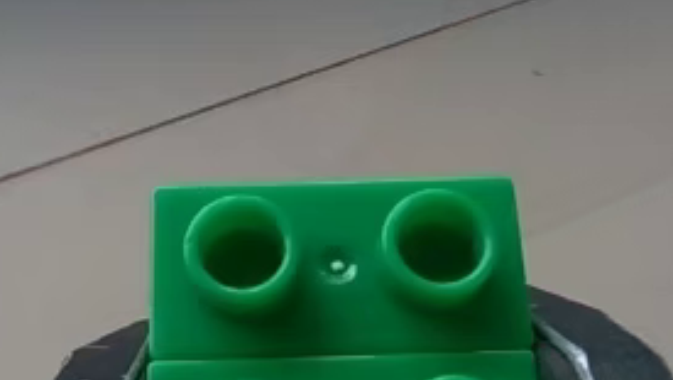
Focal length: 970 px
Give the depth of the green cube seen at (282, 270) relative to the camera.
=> 8.3 cm
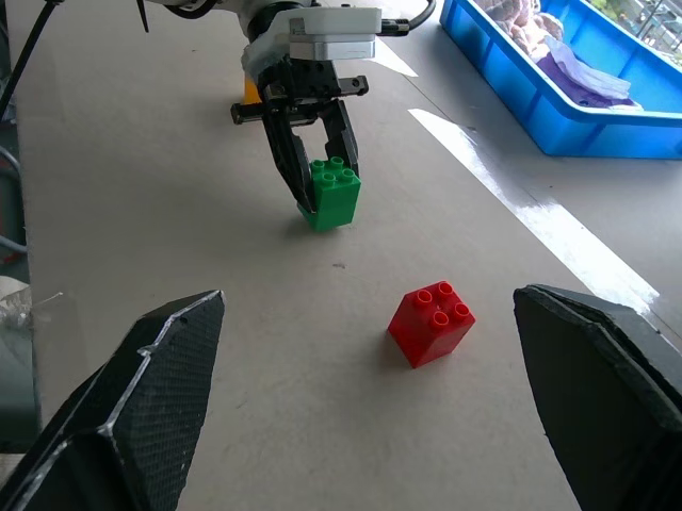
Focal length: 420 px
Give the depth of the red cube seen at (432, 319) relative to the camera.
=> 22.2 cm
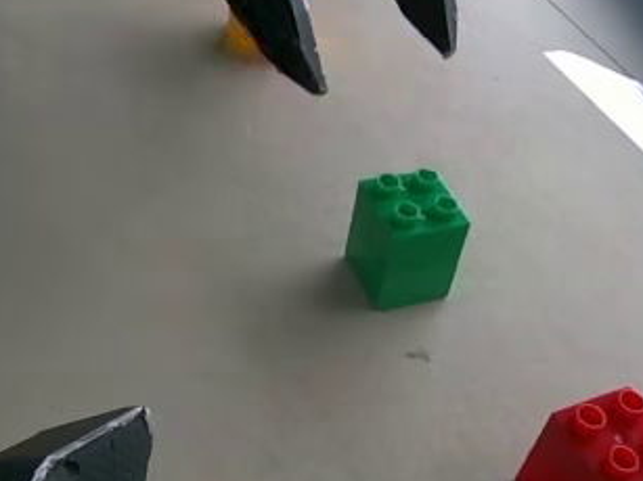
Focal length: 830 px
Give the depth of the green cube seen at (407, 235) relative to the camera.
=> 28.1 cm
